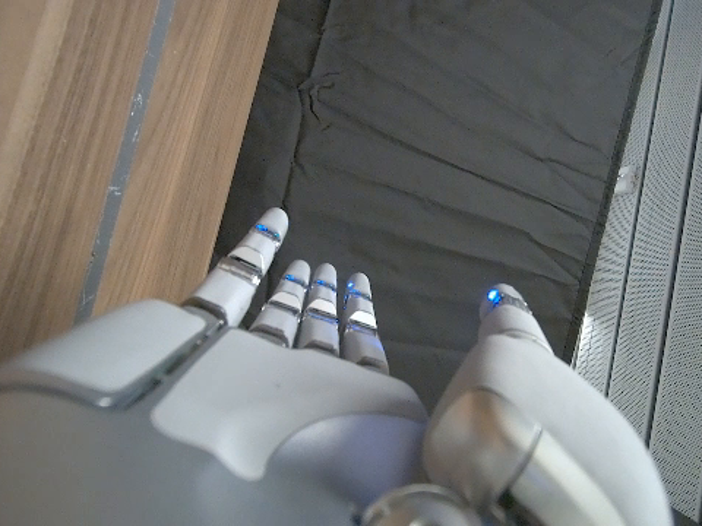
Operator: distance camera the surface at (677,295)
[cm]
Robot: 115.3 centimeters
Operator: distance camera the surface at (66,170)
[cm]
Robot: 20.2 centimeters
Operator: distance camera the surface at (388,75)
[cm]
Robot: 67.2 centimeters
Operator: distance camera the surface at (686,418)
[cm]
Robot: 103.7 centimeters
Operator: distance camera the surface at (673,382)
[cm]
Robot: 110.4 centimeters
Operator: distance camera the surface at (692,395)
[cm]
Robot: 103.8 centimeters
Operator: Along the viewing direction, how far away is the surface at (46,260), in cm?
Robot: 20.3 centimeters
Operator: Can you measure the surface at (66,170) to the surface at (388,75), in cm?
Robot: 61.2 centimeters
